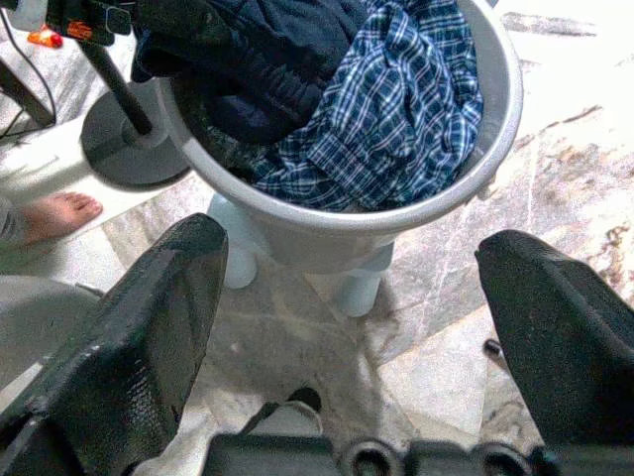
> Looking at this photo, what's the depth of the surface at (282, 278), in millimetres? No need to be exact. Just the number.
882
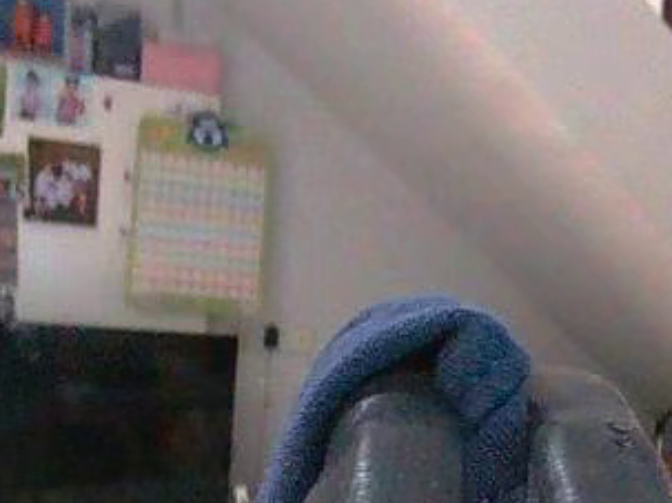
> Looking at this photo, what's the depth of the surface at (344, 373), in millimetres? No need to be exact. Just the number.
86
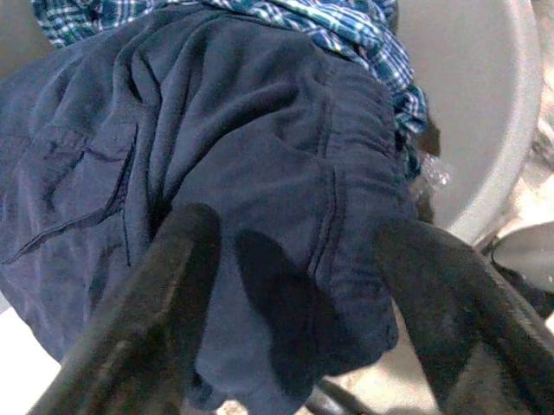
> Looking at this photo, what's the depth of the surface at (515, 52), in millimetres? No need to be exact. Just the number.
220
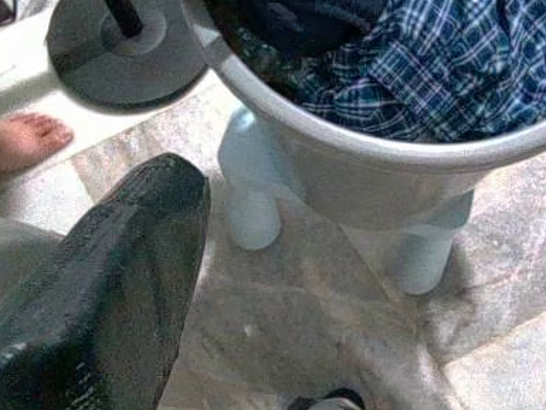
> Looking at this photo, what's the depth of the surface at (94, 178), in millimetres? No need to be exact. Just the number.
982
